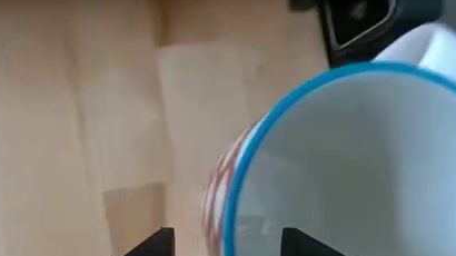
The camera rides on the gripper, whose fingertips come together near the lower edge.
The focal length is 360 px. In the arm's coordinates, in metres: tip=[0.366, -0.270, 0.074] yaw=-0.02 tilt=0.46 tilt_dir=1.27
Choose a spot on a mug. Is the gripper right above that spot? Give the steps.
Mug: at (438, 217)
Where the gripper would land: (199, 233)
Gap right in the picture ~ 0.062 m
Gap up in the picture ~ 0.008 m
Picture right, in the arm's axes = (cos(yaw), sin(yaw)) = (cos(-0.02), sin(-0.02)) = (1.000, -0.020)
Picture up, in the arm's axes = (-sin(yaw), cos(yaw)) = (0.020, 1.000)
Move = gap right * picture right + gap up * picture up = 0.062 * (1.000, -0.020) + 0.008 * (0.020, 1.000) = (0.062, 0.007) m
Target = tip + move = (0.366, -0.270) + (0.062, 0.007) = (0.428, -0.263) m
Length of the move = sqrt(0.062**2 + 0.007**2) = 0.062 m
Lined up (within 0.02 m)? 0.062 >= 0.02, so no
